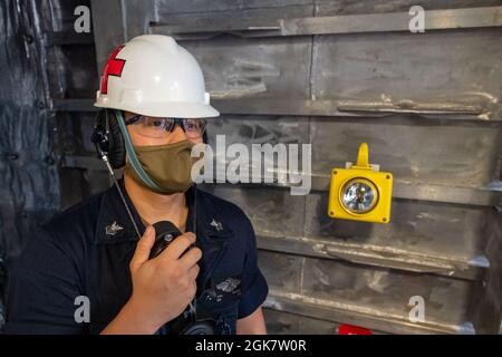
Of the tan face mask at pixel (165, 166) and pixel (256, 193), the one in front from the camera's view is the tan face mask at pixel (165, 166).
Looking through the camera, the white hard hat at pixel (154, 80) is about 93.0 centimetres away.
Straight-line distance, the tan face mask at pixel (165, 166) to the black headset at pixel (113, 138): 12.8 centimetres.
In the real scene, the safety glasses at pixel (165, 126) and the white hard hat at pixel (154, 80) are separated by 11.0 centimetres, point to point.
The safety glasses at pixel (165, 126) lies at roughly 91.0 centimetres from the camera.
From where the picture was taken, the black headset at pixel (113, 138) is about 89.1 centimetres away.
